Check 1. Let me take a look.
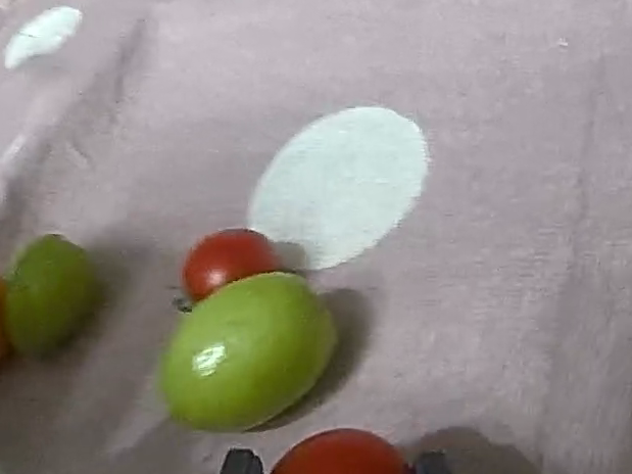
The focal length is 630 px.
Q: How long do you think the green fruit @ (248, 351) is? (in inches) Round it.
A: 2 in.
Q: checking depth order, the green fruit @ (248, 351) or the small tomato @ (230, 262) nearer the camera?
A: The green fruit.
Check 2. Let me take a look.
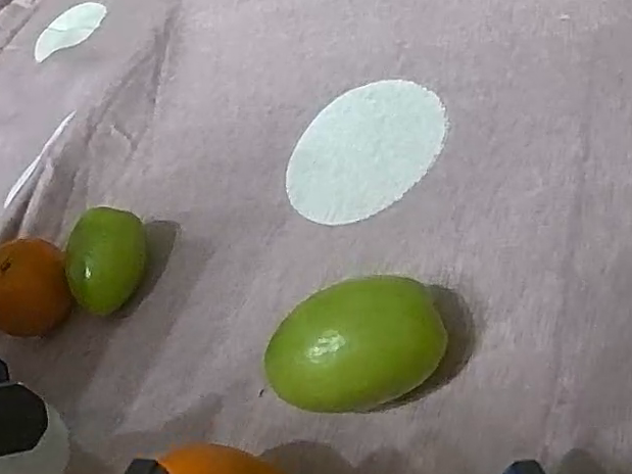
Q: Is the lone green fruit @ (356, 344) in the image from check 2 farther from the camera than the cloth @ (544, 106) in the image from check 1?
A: No.
